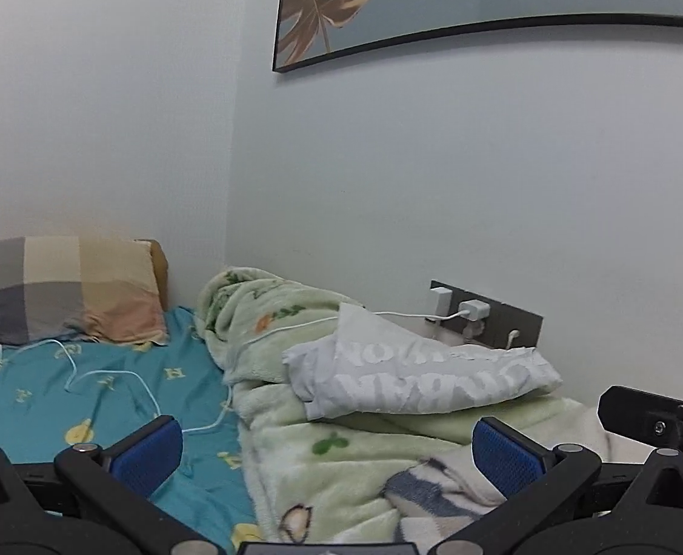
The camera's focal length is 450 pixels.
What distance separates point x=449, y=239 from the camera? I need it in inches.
Approx. 35.2 in.

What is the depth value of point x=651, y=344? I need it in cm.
Approx. 58.3 cm.

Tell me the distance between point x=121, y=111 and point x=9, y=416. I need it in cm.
Approx. 107.8 cm.

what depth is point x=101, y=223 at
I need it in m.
Approx. 1.360 m.

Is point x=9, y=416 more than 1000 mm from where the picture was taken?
No.

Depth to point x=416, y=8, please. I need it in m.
Approx. 0.870 m.

